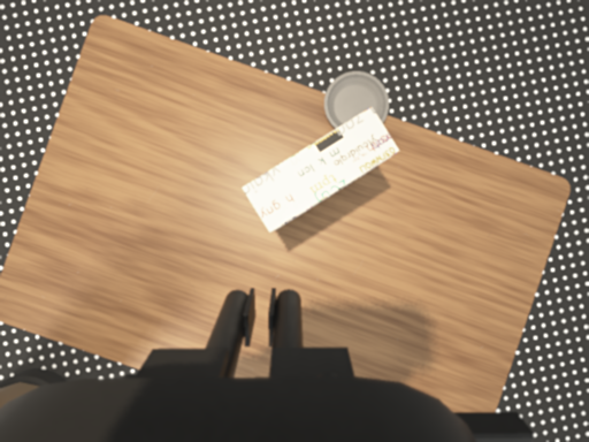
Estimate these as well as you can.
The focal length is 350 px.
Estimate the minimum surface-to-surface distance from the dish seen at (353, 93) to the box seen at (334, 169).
Approx. 1.3 centimetres.

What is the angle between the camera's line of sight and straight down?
Approx. 1 deg.

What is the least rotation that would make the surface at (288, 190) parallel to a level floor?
Approx. 0 deg.

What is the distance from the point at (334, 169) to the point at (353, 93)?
Approx. 17.3 centimetres.

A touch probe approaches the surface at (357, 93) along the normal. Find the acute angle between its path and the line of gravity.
Approx. 0 deg.

